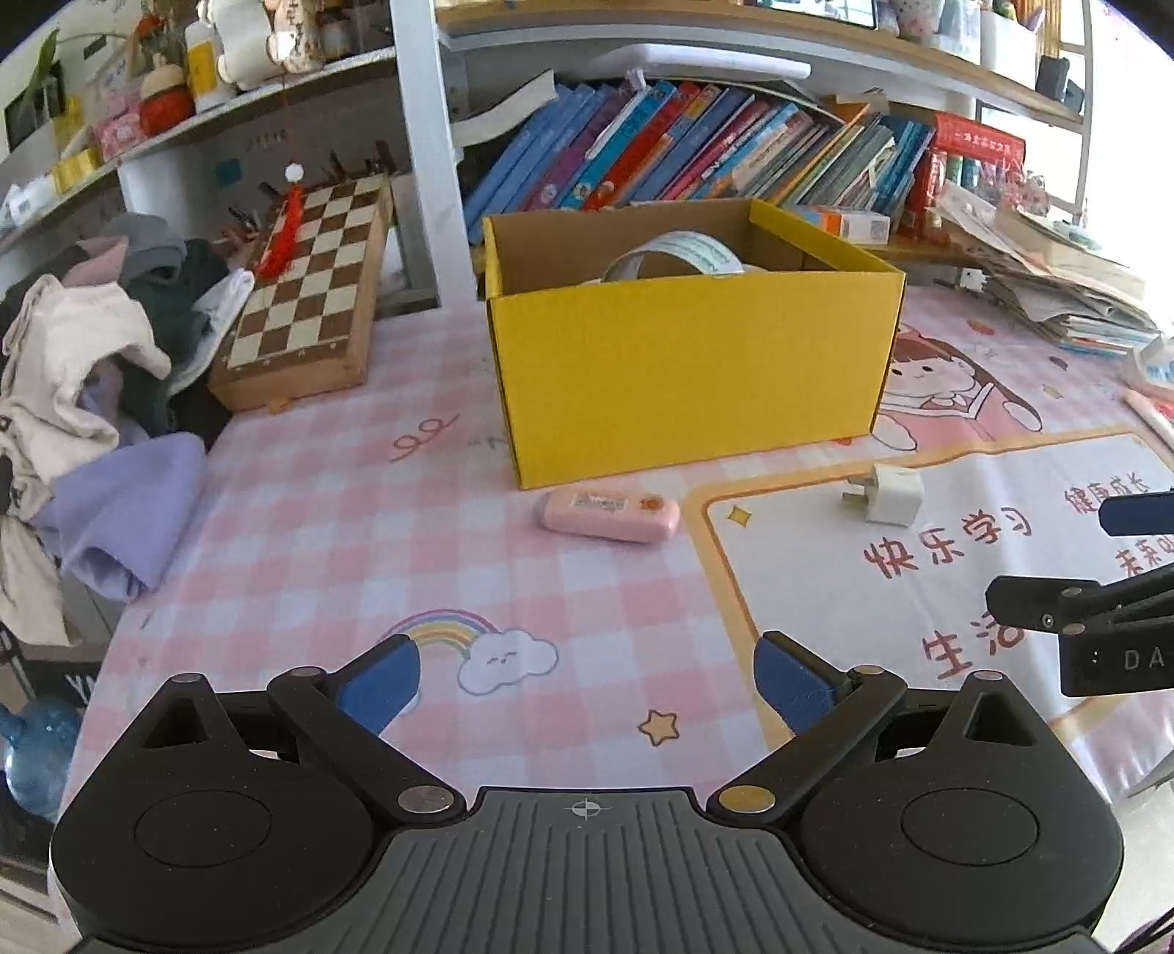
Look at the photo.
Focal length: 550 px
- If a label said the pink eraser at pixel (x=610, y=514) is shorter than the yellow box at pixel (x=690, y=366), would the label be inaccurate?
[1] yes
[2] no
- 2
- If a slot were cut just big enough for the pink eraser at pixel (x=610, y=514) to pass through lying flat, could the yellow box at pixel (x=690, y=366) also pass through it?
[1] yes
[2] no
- 2
